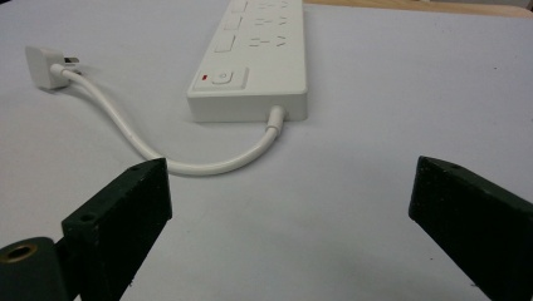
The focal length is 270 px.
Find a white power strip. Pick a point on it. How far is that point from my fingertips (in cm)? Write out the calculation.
Where the fingertips would meet: at (287, 166), depth ≈ 11.2 cm
White power strip: at (250, 78), depth ≈ 19.9 cm
Forward = object depth − fingertip depth = 19.9 − 11.2 = 8.7 cm
Right of the fingertips ≈ -2.0 cm
Down from the fingertips ≈ -5.9 cm
Total distance = √(forward² + right² + down²) = √(8.7² + (-2.0)² + (-5.9)²) = 10.7 cm
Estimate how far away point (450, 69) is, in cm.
22.5
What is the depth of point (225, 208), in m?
0.152
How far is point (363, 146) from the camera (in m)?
0.176
